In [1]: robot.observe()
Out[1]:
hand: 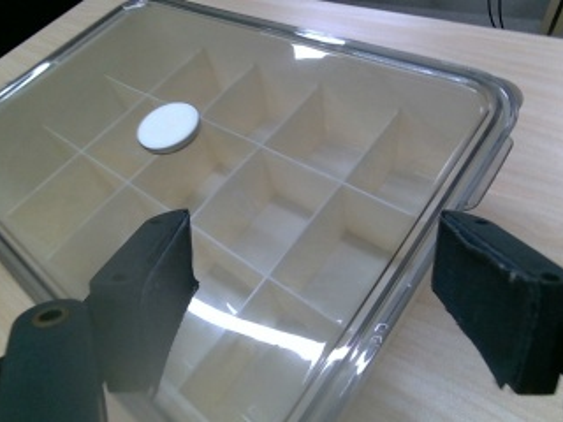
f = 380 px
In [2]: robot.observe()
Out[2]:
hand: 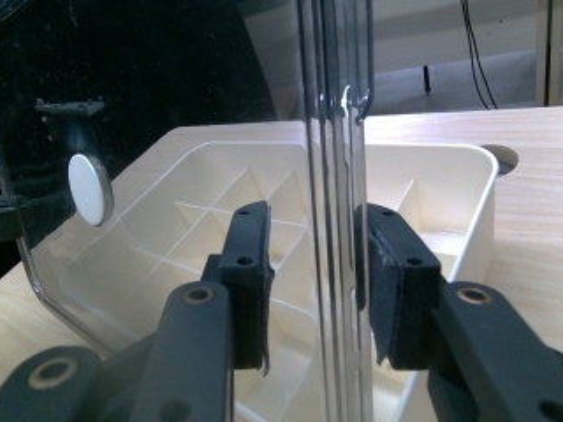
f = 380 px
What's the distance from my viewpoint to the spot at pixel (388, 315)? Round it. Depth: 0.08 m.
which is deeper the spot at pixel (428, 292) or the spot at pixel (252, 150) The spot at pixel (252, 150) is further.
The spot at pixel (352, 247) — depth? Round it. Estimated at 0.09 m.
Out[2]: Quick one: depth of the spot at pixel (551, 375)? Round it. Its depth is about 0.05 m.
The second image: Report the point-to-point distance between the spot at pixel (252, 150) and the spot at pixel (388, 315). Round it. I get 0.09 m.
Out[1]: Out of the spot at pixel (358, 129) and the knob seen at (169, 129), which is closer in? The knob seen at (169, 129) is closest.
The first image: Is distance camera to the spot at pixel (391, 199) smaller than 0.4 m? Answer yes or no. Yes
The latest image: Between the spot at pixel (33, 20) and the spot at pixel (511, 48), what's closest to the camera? The nearer one is the spot at pixel (33, 20).
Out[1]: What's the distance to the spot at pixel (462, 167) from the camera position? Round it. 0.15 m, roughly.
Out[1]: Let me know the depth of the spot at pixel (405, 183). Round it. Around 0.25 m.
